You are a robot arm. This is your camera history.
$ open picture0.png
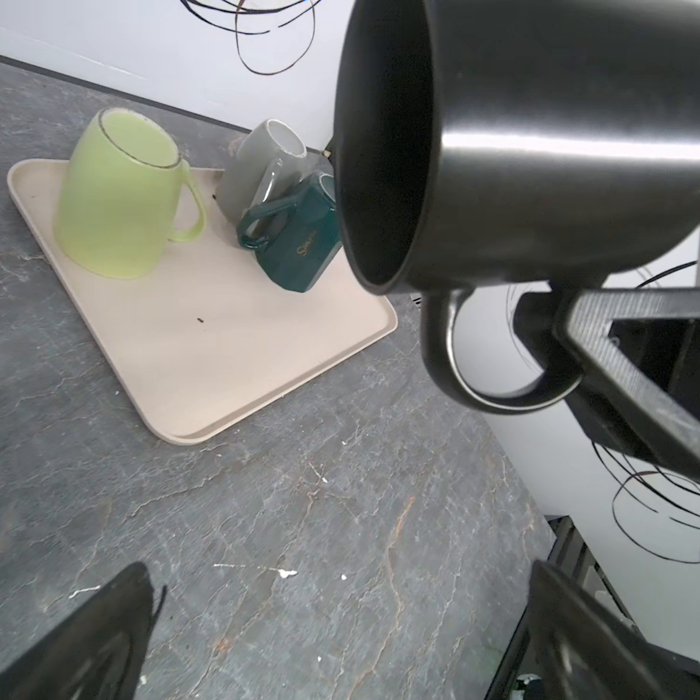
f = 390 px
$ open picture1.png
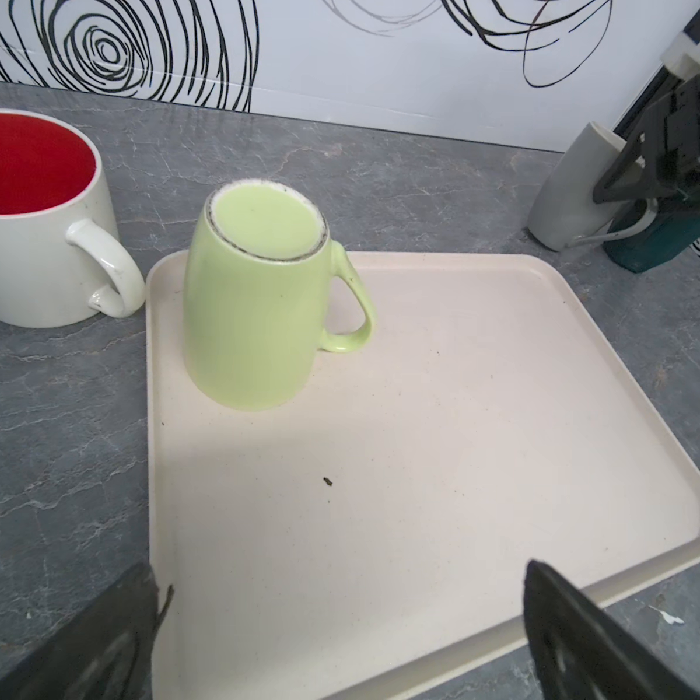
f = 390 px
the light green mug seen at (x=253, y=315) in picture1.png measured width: 99 millimeters
